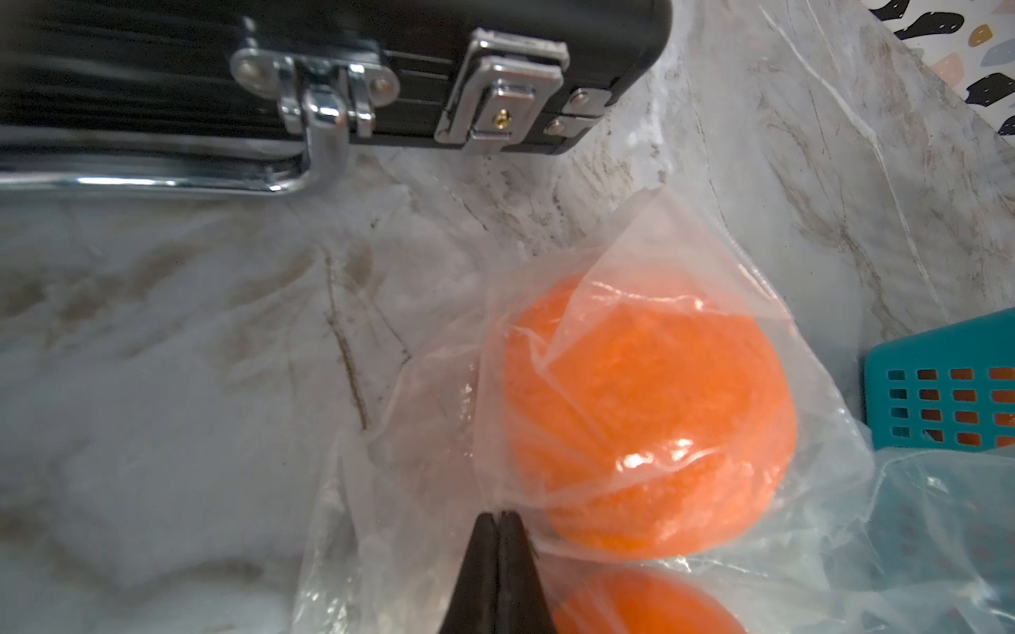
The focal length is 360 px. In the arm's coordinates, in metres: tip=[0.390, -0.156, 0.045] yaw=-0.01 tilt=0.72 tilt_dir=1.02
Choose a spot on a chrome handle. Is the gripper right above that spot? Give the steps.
Chrome handle: pixel (121, 173)
Where the gripper would land: (464, 497)
Gap right in the image ~ -0.094 m
Gap up in the image ~ 0.086 m
Image right, in the arm's axes = (cos(yaw), sin(yaw)) = (cos(-0.01), sin(-0.01)) = (1.000, -0.010)
Image up, in the arm's axes = (-sin(yaw), cos(yaw)) = (0.010, 1.000)
Move = gap right * image right + gap up * image up = -0.094 * (1.000, -0.010) + 0.086 * (0.010, 1.000) = (-0.093, 0.087) m
Goal = tip + move = (0.390, -0.156) + (-0.093, 0.087) = (0.297, -0.069) m
Length of the move = sqrt((-0.093)**2 + 0.087**2) = 0.127 m
Lined up (within 0.02 m)? 0.127 >= 0.02, so no
